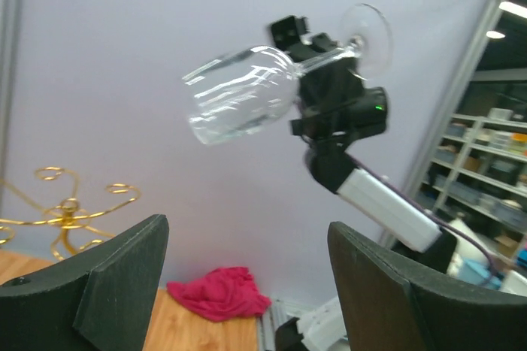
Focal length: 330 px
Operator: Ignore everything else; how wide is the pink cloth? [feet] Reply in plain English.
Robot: The span of the pink cloth from edge to edge is 0.4 feet.
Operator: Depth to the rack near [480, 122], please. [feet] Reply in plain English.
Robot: From the viewpoint of this photo, the rack near [480, 122] is 15.6 feet away.
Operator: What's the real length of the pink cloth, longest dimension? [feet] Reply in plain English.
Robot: The true length of the pink cloth, not its pixel size, is 0.7 feet.
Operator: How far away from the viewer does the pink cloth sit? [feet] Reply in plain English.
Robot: The z-distance from the camera to the pink cloth is 2.7 feet.
